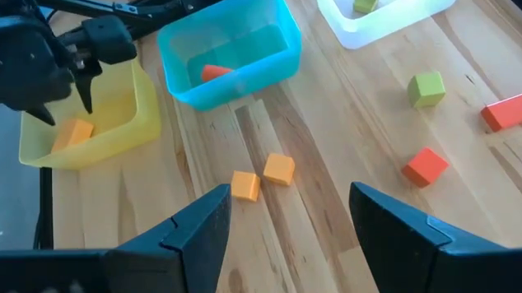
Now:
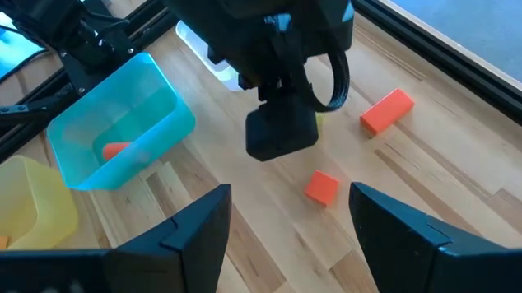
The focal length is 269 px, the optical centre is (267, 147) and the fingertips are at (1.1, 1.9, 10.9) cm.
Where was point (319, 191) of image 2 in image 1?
[425, 168]
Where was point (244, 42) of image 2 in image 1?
out of view
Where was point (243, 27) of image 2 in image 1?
out of view
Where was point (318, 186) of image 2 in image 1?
[424, 163]
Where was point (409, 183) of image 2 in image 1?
[519, 187]
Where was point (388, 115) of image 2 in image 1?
[517, 115]
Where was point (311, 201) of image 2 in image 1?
[405, 177]
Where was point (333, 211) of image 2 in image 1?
[427, 192]
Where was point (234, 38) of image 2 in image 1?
out of view
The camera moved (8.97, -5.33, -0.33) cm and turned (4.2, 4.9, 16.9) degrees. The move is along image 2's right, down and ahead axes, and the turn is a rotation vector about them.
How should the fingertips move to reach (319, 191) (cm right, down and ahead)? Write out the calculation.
Match in image 1: (425, 168)
Lens distortion: small
Corrected for the turn = (425, 168) rotated by (-4.2, -4.9, -16.9) degrees = (398, 145)
Parallax in x = 398 - 319 = 79 px
Pixels from centre = 398 - 267 = 131 px
Depth = (focal length * move right - pixels from centre * move ahead) / parallax = (269 * 8.97 - 131 * (-0.33)) / 79 = (2412.93 - (-43.23)) / 79 = 2456.16 / 79 = 31.1 cm
Right of the camera = (x - centre x) * depth / focal length = (319 - 267) * 31.1 / 269 = 6.0 cm
Down from the camera = (y - centre y) * depth / focal length = (191 - 147) * 31.1 / 269 = 5.1 cm
Offset = (right, down, depth) - fingertips = (6.0, 5.1, 31.1) - (1.1, 1.9, 10.9) = (4.9, 3.2, 20.2) cm
Between the fingers? no
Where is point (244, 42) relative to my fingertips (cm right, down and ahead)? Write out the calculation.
Match in image 1: out of view, so can't triangulate
Estimated depth ~ 20.1 cm
Right of the camera = (x - centre x) * depth / focal length = (244 - 267) * 20.1 / 269 = -1.7 cm
Down from the camera = (y - centre y) * depth / focal length = (42 - 147) * 20.1 / 269 = -7.8 cm
Offset = (right, down, depth) - fingertips = (-1.7, -7.8, 20.1) - (1.1, 1.9, 10.9) = (-2.8, -9.7, 9.2) cm
Between the fingers? no
